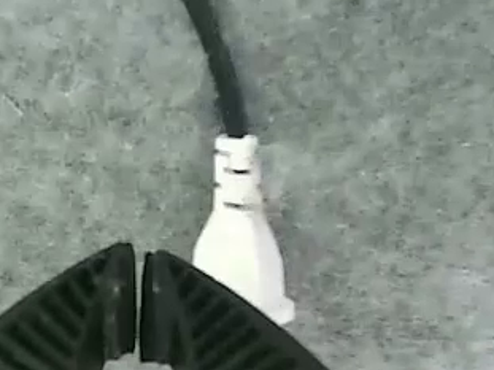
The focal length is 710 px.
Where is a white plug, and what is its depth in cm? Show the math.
Position in the image: (235, 253)
Opposite edges: (197, 243), (268, 227)
Size in pixels = sqrt((268 - 197)^2 + (243 - 227)^2) = 73 px
Actual size ≈ 1.6 cm
Distance = focal length * actual size / size in pixels = 710 * 1.6 / 73 = 15.6 cm
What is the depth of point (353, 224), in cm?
16.2
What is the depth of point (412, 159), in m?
0.156
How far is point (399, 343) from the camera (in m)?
0.175
